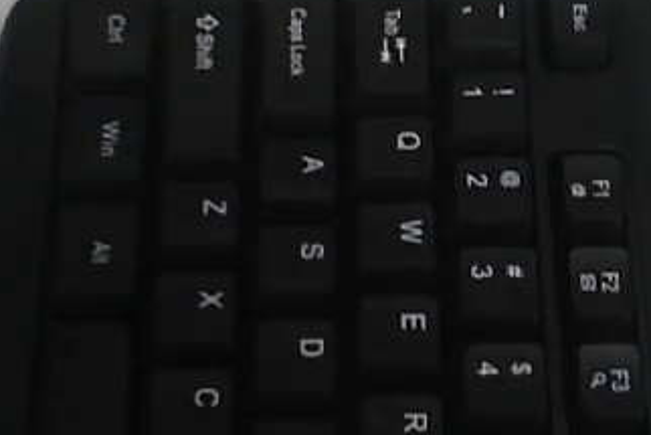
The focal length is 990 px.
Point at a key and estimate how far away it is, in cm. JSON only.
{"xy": [201, 77], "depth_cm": 19.9}
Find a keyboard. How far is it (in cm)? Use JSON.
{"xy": [322, 215], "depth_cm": 19.2}
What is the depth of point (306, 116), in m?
0.20
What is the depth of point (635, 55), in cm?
20.3
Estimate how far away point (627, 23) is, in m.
0.20
